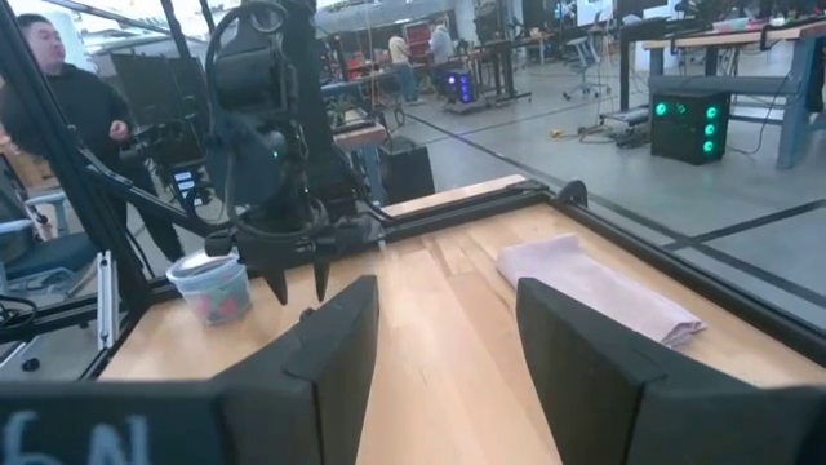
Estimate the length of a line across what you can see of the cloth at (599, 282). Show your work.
Actual size ≈ 23.8 cm
Endpoints: (508, 248), (701, 321)
Size in pixels = √((701 − 508)² + (321 − 248)²) = 206 px
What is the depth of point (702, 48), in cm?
320.7
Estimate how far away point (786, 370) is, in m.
0.34
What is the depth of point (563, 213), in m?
0.70
